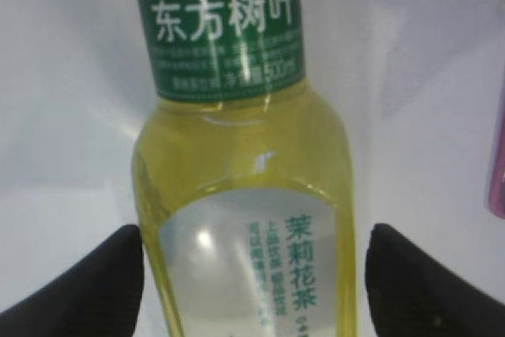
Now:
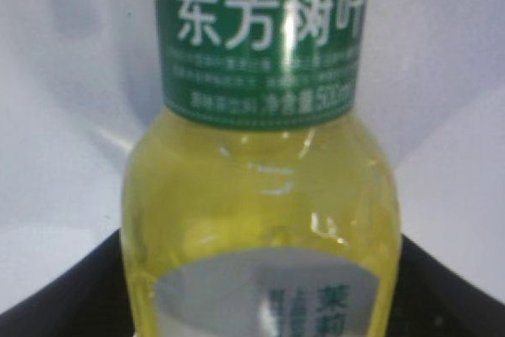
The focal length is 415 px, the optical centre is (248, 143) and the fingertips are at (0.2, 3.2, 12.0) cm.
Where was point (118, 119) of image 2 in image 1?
[126, 111]
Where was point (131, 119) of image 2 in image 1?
[135, 115]
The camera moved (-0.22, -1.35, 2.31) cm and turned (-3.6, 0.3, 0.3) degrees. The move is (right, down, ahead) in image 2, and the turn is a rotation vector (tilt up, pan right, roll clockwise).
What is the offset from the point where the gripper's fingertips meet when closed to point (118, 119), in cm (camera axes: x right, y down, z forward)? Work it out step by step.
In image 1: (126, 111)
Lens distortion: small
Without the rotation = (126, 111) rotated by (3.6, -0.3, -0.3) degrees = (123, 85)
Shift in y = 85 − 119 = -34 px
Pixels from centre = 85 − 143 = -58 px
Depth = (focal length × move down − pixels from centre × move ahead) / shift = (415 × (-1.35) − (-58) × 2.31) / (-34) = (-560.25 − (-133.98)) / (-34) = -426.27 / (-34) = 12.5 cm
Right of the camera = (x − centre x) × depth / focal length = (118 − 248) × 12.5 / 415 = -3.9 cm
Down from the camera = (y − centre y) × depth / focal length = (119 − 143) × 12.5 / 415 = -0.7 cm
Offset = (right, down, depth) − fingertips = (-3.9, -0.7, 12.5) − (0.2, 3.2, 12.0) = (-4.1, -3.9, 0.5) cm
Between the fingers? no
